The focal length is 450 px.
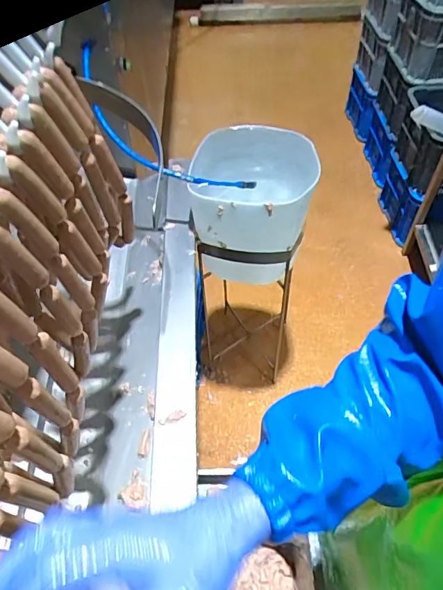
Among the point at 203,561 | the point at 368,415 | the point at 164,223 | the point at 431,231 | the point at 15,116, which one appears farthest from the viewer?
the point at 431,231

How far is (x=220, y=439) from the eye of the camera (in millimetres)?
1412

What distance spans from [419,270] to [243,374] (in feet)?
2.703

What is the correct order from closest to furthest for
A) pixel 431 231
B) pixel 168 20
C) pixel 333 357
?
1. pixel 333 357
2. pixel 431 231
3. pixel 168 20

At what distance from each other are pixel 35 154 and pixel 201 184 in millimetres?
510

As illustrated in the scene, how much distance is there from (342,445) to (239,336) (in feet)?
4.128

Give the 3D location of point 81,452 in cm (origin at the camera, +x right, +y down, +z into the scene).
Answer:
(-24.8, 28.0, 80.7)

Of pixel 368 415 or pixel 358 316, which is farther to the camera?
pixel 358 316

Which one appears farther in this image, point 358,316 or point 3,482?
point 358,316

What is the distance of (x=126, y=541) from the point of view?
27.4 centimetres

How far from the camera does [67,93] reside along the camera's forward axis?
23.53 inches

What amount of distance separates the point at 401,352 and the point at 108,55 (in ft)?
3.148

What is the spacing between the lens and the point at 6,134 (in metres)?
0.471

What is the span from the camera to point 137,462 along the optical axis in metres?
0.730

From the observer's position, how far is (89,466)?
0.793 metres

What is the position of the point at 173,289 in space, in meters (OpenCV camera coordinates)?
(-0.101, -0.011, 0.951)

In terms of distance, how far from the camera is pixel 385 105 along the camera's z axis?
198.2 centimetres

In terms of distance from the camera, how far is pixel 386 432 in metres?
0.323

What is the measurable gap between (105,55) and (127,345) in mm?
629

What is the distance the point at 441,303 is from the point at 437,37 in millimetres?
1721

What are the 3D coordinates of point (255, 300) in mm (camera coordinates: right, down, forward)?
(125, 22, 1660)

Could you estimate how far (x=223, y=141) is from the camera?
3.376ft

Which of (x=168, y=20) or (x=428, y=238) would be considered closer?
(x=428, y=238)
